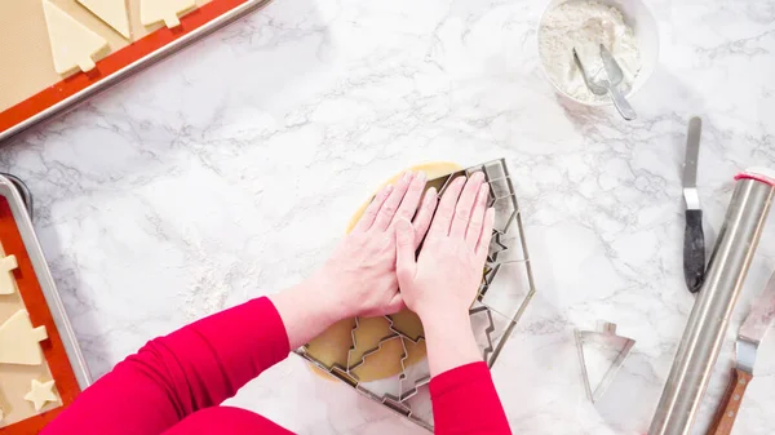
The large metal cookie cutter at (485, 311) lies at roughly eighty-one centimetres from the camera.
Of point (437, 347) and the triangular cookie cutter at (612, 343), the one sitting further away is the triangular cookie cutter at (612, 343).
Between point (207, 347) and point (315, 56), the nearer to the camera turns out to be point (207, 347).
